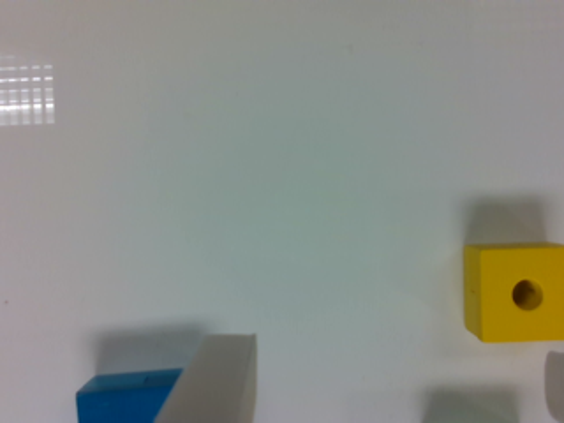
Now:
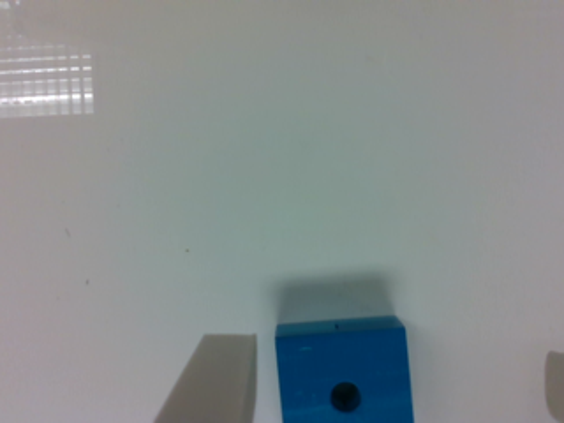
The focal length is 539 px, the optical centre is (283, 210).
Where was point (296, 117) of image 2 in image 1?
[113, 162]
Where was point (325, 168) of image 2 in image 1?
[142, 213]
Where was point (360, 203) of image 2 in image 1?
[178, 248]
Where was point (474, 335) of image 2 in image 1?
[291, 378]
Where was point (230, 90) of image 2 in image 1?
[45, 136]
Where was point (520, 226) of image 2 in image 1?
[334, 271]
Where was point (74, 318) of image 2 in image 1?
out of view
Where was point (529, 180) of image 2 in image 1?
[343, 226]
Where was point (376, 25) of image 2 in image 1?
[191, 73]
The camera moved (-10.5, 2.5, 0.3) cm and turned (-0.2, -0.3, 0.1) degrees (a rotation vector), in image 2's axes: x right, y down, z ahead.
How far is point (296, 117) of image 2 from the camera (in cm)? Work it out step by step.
Match in image 1: (113, 162)
Lens distortion: small
Corrected for the turn = (113, 162) rotated by (0.2, 0.3, -0.1) degrees = (116, 160)
Parallax in x = 116 - 296 = -180 px
Pixels from centre = 116 - 283 = -167 px
Depth = (focal length · move right - pixels from centre · move ahead) / parallax = (539 · (-10.5) - (-167) · 0.3) / (-180) = (-5659.5 - (-50.1)) / (-180) = -5609.4 / (-180) = 31.2 cm
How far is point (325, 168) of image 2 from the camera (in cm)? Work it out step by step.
Match in image 1: (142, 213)
Lens distortion: small
Corrected for the turn = (142, 213) rotated by (0.2, 0.3, -0.1) degrees = (145, 211)
Parallax in x = 145 - 325 = -180 px
Pixels from centre = 145 - 283 = -138 px
Depth = (focal length · move right - pixels from centre · move ahead) / parallax = (539 · (-10.5) - (-138) · 0.3) / (-180) = (-5659.5 - (-41.4)) / (-180) = -5618.1 / (-180) = 31.2 cm
